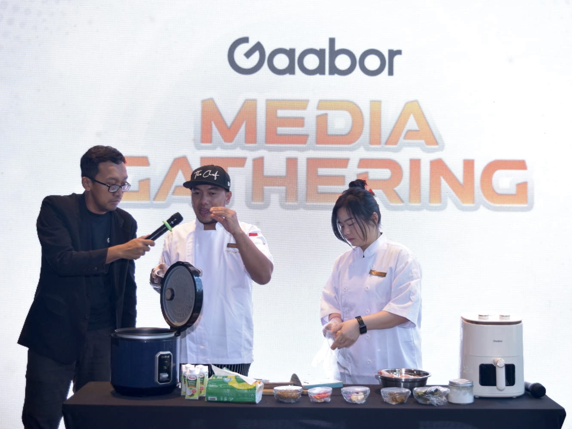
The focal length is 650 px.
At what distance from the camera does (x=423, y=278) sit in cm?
381

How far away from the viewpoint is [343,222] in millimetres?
2721

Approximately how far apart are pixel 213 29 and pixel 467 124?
5.27 ft

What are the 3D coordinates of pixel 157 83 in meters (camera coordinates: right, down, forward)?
(-0.76, -0.77, 3.88)

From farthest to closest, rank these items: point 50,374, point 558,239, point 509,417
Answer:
point 558,239
point 50,374
point 509,417

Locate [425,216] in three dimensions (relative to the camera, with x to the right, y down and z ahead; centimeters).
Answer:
(82, 1, 383)

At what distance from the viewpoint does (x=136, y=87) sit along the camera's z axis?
388cm

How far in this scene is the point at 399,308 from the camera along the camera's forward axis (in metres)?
2.52

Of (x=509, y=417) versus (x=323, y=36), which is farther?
(x=323, y=36)

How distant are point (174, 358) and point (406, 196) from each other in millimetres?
2054

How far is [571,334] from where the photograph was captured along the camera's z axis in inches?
149

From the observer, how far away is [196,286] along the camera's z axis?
2.16m

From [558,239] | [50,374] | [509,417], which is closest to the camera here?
[509,417]

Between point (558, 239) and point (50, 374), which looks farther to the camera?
point (558, 239)

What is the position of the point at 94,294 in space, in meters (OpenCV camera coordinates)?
(-0.86, 0.36, 2.94)

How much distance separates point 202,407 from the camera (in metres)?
2.04

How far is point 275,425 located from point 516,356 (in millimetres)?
847

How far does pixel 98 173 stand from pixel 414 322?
5.14ft

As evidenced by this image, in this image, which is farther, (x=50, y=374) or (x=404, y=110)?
(x=404, y=110)

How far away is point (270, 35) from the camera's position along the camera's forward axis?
12.8ft

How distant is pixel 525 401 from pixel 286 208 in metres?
2.01

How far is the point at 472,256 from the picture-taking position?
380 cm

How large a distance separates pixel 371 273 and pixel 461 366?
58 cm
